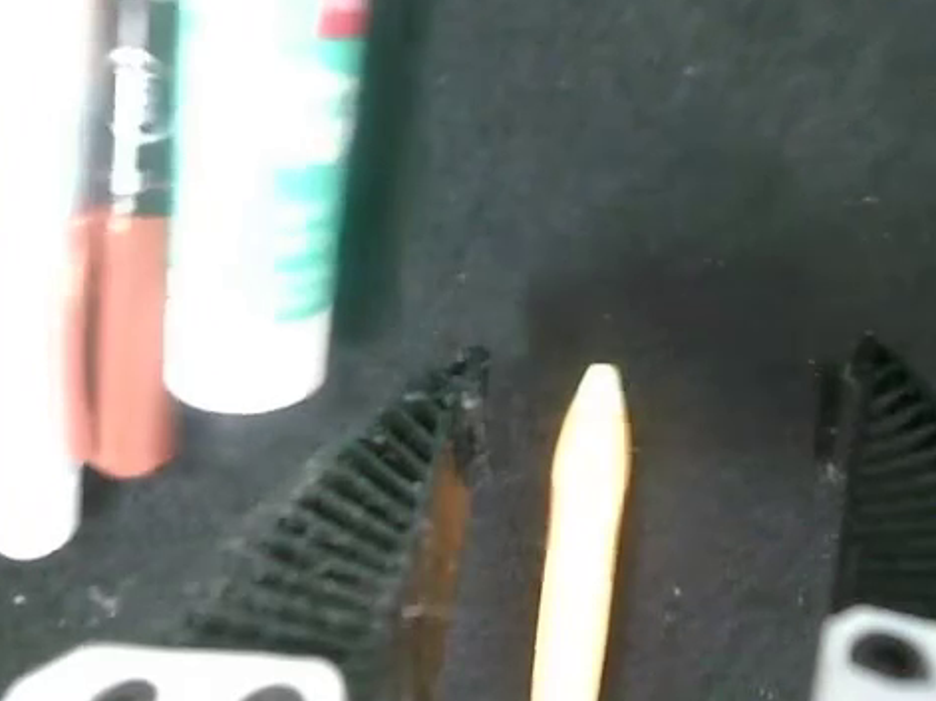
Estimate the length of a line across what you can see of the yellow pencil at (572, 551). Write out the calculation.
True size ~ 1.1 cm
Edge pixels: (545, 549), (616, 556)
Size in pixels = sqrt((616 - 545)**2 + (556 - 549)**2) = 71 px
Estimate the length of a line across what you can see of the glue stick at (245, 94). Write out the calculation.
True size ~ 2.0 cm
Edge pixels: (174, 87), (354, 105)
Size in pixels = sqrt((354 - 174)**2 + (105 - 87)**2) = 181 px
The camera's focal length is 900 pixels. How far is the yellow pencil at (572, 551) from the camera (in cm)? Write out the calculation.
Depth = focal length * true size / size in pixels = 900 * 1.1 / 71 = 13.9 cm
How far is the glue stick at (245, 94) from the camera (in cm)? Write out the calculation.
Depth = focal length * true size / size in pixels = 900 * 2.0 / 181 = 9.9 cm
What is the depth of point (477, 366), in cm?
12.3
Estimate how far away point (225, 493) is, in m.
0.141
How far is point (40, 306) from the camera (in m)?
0.116
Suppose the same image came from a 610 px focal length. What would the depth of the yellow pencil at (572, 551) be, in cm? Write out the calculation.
Depth = focal length * true size / size in pixels = 610 * 1.1 / 71 = 9.5 cm
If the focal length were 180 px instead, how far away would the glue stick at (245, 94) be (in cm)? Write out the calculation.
Depth = focal length * true size / size in pixels = 180 * 2.0 / 181 = 2.0 cm
